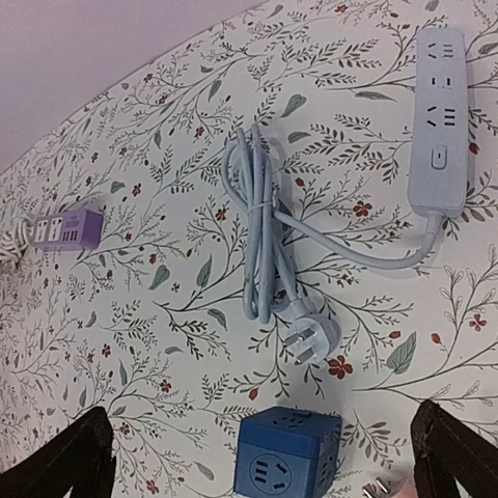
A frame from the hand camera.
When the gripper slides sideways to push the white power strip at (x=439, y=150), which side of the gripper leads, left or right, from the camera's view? right
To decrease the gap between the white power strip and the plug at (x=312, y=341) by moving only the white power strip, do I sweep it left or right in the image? left
